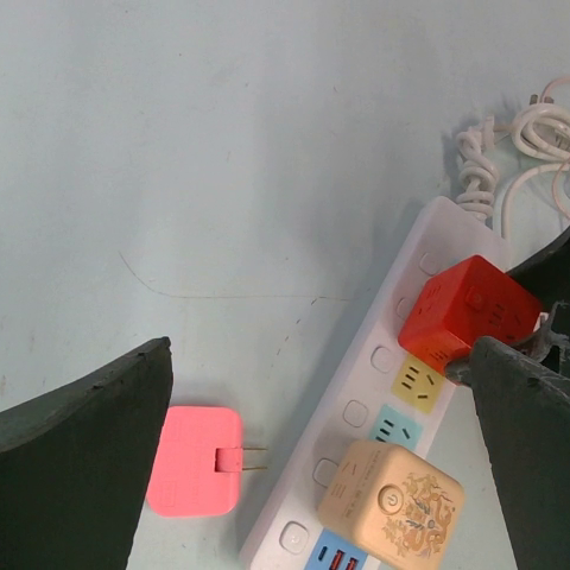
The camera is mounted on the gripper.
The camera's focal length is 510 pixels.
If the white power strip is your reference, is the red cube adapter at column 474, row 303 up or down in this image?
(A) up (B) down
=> (A) up
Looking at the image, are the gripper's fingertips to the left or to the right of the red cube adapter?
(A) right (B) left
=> (B) left
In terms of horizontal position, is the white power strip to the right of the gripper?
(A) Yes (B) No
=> (A) Yes
